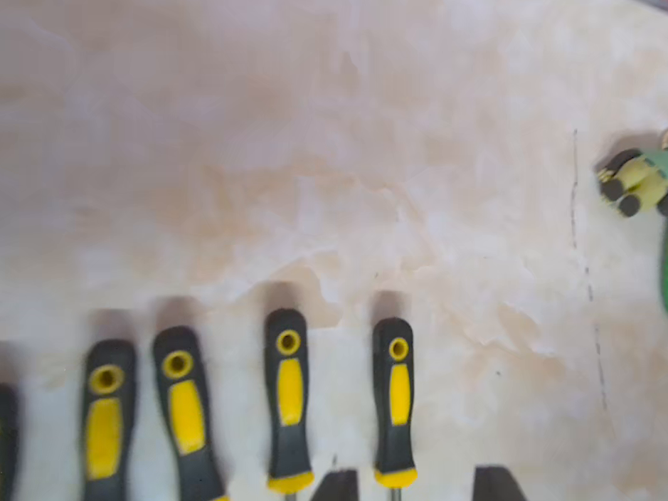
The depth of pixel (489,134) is 24.2 cm.
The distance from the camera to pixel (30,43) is 19.0 cm.
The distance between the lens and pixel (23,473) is 17.6 cm.
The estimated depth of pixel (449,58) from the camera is 24.1 cm.
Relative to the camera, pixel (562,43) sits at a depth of 26.5 cm.
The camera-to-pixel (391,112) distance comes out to 22.8 cm.
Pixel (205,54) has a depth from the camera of 20.7 cm.
